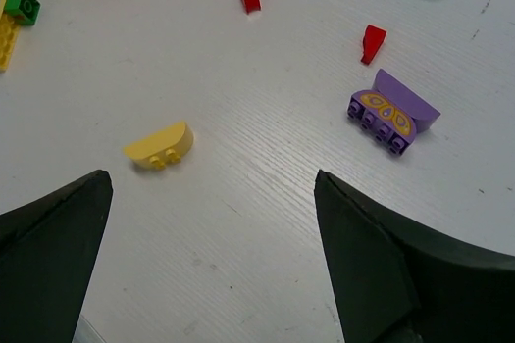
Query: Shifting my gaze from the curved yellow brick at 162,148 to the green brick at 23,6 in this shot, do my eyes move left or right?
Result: left
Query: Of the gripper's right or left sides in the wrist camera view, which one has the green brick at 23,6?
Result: left
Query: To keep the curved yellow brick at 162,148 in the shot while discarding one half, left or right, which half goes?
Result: right
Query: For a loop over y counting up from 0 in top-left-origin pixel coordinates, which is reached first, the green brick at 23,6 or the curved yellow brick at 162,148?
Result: the green brick
